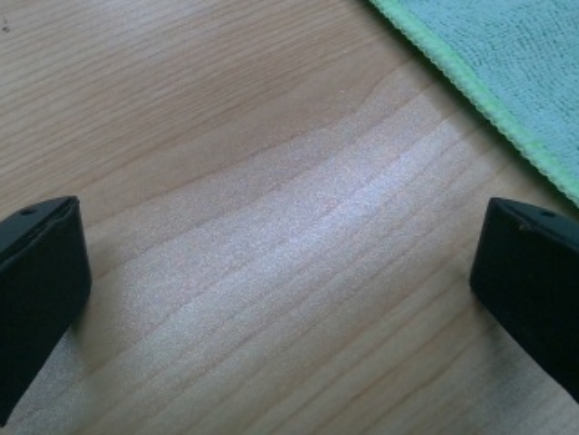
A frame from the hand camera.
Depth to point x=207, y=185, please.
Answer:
About 10.6 cm.
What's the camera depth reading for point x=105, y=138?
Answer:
Point x=105, y=138 sits about 10.9 cm away.
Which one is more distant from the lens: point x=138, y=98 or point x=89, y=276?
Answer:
Point x=138, y=98, it's more distant.
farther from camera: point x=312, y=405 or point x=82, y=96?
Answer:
Point x=82, y=96 lies farther out.
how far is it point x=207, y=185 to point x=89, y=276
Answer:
approx 3.8 cm
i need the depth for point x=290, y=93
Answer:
12.0 cm, roughly.
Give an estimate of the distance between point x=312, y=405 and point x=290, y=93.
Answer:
Close to 8.6 cm.
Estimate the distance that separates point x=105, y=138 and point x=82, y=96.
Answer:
approx 1.8 cm
